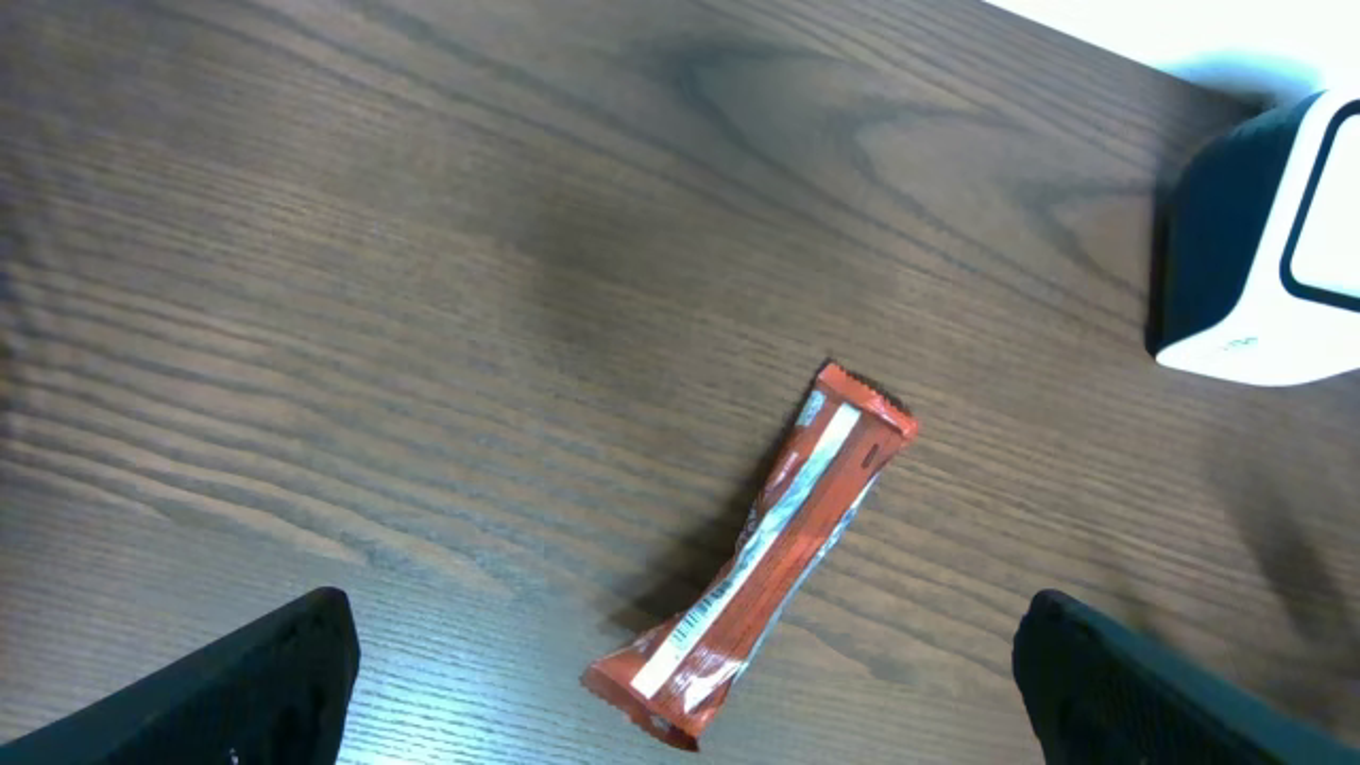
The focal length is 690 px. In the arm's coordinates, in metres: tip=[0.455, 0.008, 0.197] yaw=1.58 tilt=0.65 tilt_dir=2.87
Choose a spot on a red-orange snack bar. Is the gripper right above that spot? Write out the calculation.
Red-orange snack bar: pixel (664, 678)
Where the gripper would land: (580, 541)
Error right in the image ≈ 0.030 m
Error up in the image ≈ -0.048 m
Image right, in the arm's axes = (cos(yaw), sin(yaw)) = (cos(1.58), sin(1.58)) = (-0.009, 1.000)
Image up, in the arm's axes = (-sin(yaw), cos(yaw)) = (-1.000, -0.009)
Move = error right × image right + error up × image up = 0.030 × (-0.009, 1.000) + (-0.048) × (-1.000, -0.009) = (0.048, 0.030) m
Target = tip + move = (0.455, 0.008) + (0.048, 0.030) = (0.503, 0.038) m
Distance to move = √(0.048² + 0.030²) = 0.057 m
Lined up (within 0.02 m)? 0.057 ≥ 0.02, so no
